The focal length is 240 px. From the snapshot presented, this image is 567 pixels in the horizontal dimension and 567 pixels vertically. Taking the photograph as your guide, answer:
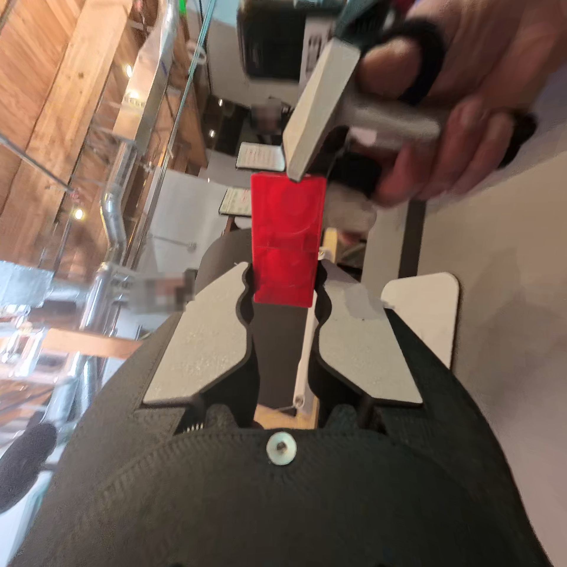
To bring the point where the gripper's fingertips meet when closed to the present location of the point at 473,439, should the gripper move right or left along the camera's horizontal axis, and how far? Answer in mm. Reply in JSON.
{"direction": "right", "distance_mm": 43}

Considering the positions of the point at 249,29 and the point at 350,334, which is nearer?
the point at 350,334

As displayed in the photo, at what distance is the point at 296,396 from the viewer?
0.899 ft

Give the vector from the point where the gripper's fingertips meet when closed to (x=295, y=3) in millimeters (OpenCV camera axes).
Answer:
(7, -170, 11)

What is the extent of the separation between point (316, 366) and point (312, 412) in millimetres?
243

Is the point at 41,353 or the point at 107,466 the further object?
the point at 41,353

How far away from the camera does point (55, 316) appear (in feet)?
9.06

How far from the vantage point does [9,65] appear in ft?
6.97

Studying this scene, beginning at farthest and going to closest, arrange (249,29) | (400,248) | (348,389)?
(400,248)
(249,29)
(348,389)

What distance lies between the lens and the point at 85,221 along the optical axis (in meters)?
3.52

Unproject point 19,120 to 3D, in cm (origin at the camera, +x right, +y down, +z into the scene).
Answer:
(-257.1, -158.4, 231.8)

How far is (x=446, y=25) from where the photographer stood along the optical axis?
112 millimetres

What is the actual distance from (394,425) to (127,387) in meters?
0.07

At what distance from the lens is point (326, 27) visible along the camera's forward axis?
159 mm

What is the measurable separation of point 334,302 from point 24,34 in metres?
3.92

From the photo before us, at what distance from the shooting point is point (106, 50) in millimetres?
2694

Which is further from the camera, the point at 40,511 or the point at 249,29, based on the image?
the point at 249,29

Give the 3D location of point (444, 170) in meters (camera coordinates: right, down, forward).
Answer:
(0.098, -0.069, 0.145)

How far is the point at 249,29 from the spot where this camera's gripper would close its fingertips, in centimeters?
16.5

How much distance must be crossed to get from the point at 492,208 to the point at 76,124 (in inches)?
146.31

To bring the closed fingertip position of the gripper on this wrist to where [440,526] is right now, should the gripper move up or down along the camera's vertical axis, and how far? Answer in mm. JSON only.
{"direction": "down", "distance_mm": 51}

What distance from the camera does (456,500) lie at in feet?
0.14

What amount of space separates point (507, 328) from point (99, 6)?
4689mm

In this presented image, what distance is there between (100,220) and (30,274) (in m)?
2.12

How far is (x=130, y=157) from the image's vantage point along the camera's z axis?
2.93 m

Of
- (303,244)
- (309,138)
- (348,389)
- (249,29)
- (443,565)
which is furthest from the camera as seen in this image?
(249,29)

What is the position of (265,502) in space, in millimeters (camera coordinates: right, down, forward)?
(-3, 39, 42)
